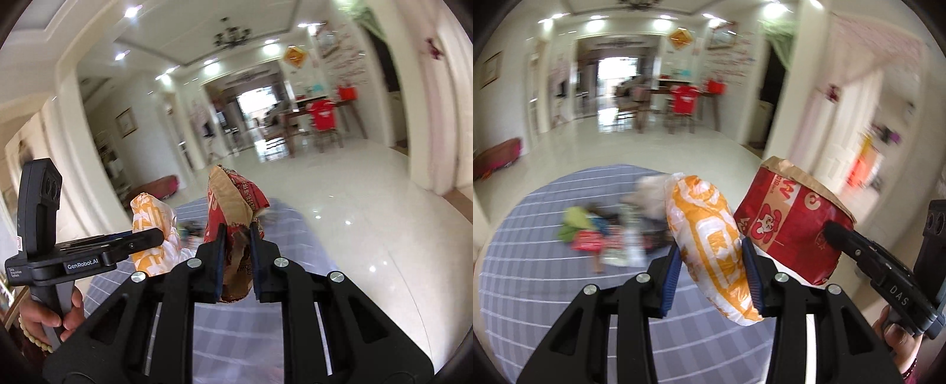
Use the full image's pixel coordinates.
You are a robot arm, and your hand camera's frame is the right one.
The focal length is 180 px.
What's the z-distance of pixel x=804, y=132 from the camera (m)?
1.394

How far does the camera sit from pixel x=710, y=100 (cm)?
320.6

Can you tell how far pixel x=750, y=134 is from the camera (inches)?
111.0

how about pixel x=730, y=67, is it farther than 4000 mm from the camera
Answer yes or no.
no

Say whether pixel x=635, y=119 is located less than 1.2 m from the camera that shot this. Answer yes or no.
no

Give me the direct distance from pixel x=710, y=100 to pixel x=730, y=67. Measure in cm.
83.2

